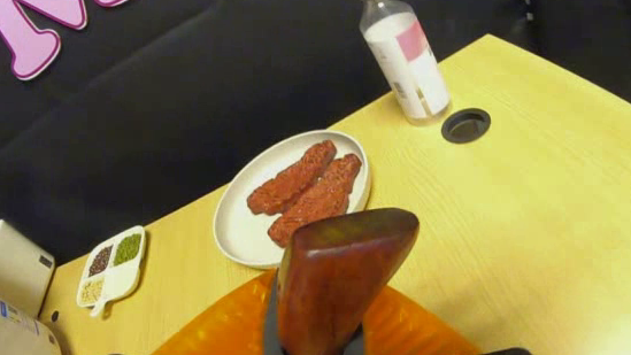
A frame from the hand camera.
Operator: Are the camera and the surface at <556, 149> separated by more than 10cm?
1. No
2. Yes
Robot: 2
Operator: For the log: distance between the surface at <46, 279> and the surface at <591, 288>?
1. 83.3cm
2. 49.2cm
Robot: 1
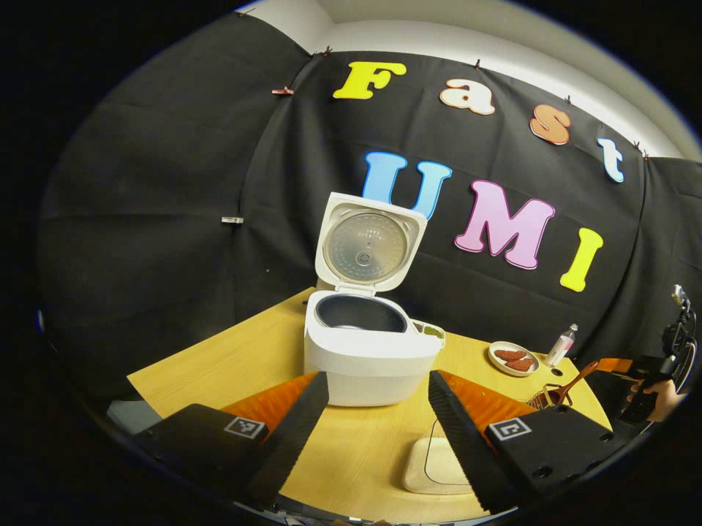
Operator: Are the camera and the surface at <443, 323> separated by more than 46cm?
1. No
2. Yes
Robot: 2
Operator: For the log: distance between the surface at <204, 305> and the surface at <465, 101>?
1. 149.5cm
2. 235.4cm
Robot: 1
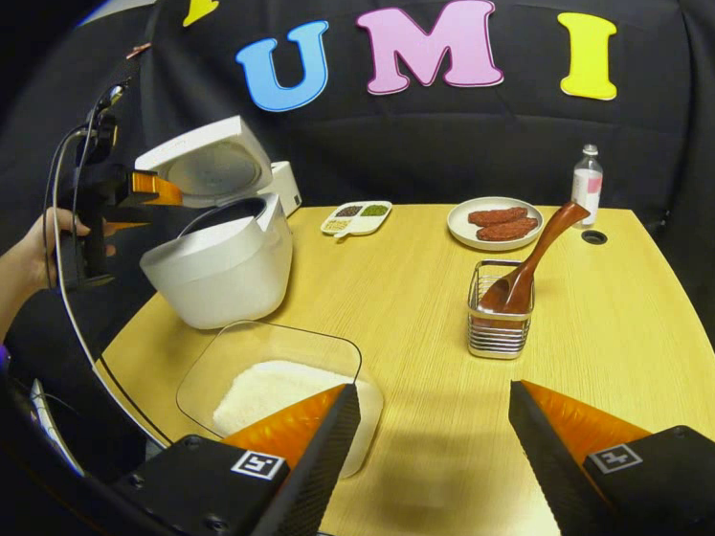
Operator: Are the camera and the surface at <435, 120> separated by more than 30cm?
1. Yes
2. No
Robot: 1
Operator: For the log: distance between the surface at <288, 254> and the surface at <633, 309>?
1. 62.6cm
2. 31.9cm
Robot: 1
